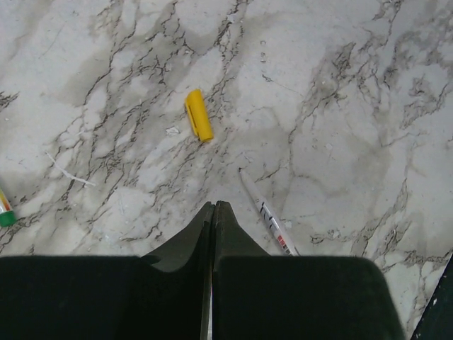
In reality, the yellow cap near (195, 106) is 1.5 cm wide.
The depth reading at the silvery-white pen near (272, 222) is 22.4 cm.
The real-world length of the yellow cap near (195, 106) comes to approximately 4.2 cm.
